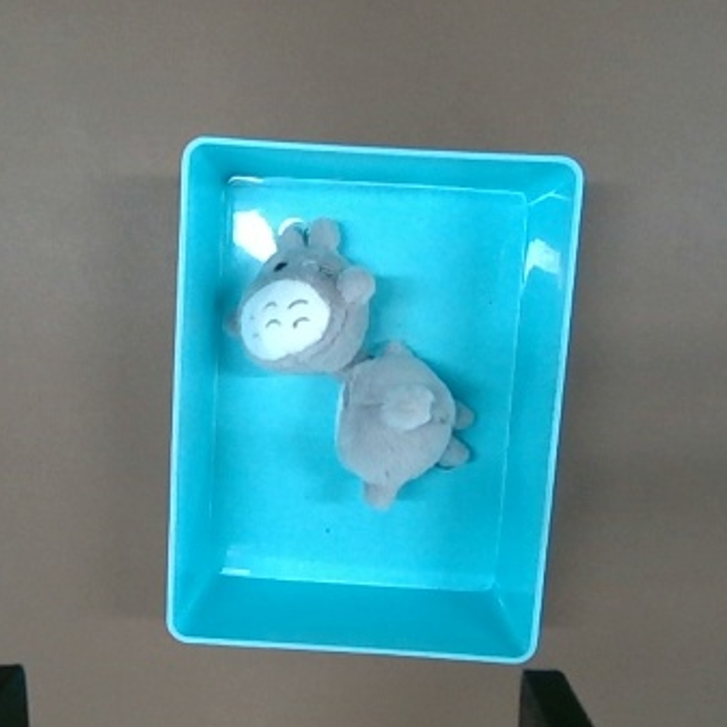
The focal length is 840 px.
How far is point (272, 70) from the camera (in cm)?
59.3
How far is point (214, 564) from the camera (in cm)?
64.0
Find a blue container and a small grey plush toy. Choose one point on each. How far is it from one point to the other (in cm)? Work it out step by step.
Blue container: pixel (283, 564), depth ≈ 64.5 cm
Small grey plush toy: pixel (398, 415), depth ≈ 52.5 cm
Offset across the image ≈ 14.0 cm
Depth offset = 64.5 − 52.5 = 12.0 cm
Straight-line distance = √(offset across the image² + depth offset²) = √(14.0² + 12.0²) = 18.4 cm
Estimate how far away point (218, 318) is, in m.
0.615
